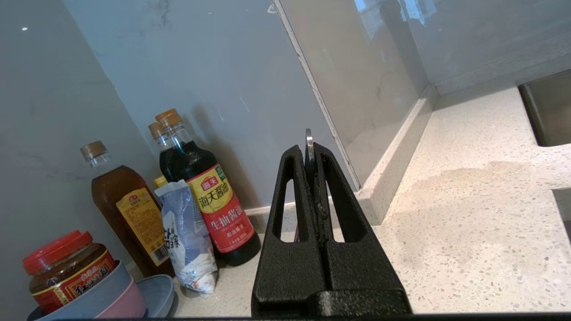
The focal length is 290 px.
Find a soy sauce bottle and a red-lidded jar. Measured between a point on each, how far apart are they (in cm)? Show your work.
Soy sauce bottle: pixel (189, 163), depth ~ 41.8 cm
Red-lidded jar: pixel (72, 263), depth ~ 35.5 cm
Gap across the image ~ 17.7 cm
Depth gap = 41.8 - 35.5 = 6.3 cm
Distance = sqrt(gap across the image**2 + depth gap**2) = sqrt(17.7**2 + 6.3**2) = 18.8 cm
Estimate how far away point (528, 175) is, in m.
0.328
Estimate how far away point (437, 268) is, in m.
0.263
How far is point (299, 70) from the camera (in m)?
0.356
